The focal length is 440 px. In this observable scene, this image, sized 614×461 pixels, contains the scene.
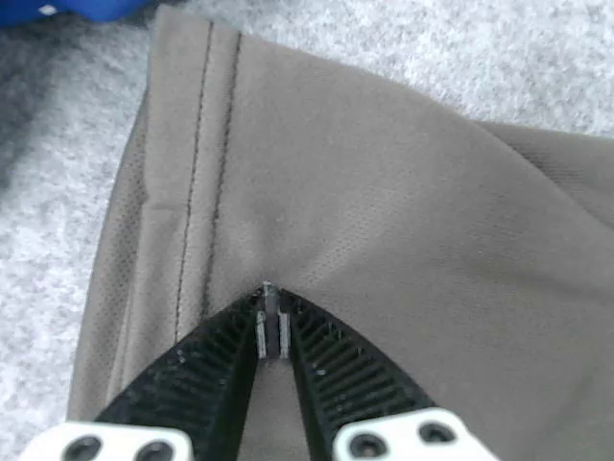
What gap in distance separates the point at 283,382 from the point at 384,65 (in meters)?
0.091

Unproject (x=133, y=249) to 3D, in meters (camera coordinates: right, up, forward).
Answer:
(-0.043, -0.006, 0.116)

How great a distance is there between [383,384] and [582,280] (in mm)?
74

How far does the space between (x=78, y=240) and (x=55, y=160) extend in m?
0.022

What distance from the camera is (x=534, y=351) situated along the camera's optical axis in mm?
125

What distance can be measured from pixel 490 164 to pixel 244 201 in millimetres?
67

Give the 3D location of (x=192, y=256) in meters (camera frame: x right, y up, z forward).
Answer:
(-0.027, -0.008, 0.113)

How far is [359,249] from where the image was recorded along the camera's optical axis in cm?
11.8

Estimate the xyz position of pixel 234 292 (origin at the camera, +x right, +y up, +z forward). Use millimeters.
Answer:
(-17, -18, 117)

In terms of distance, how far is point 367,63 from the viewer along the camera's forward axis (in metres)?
0.120

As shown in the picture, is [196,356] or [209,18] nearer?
[196,356]

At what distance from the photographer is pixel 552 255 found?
0.121 meters

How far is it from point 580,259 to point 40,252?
14.8 centimetres

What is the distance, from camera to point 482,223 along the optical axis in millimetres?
119

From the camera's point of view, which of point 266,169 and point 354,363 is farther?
point 266,169

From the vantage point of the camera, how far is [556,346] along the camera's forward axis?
0.125 meters

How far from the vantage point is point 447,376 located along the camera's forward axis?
124mm

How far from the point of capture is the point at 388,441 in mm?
72

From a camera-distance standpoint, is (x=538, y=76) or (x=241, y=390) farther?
(x=538, y=76)

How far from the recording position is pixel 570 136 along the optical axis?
124 millimetres
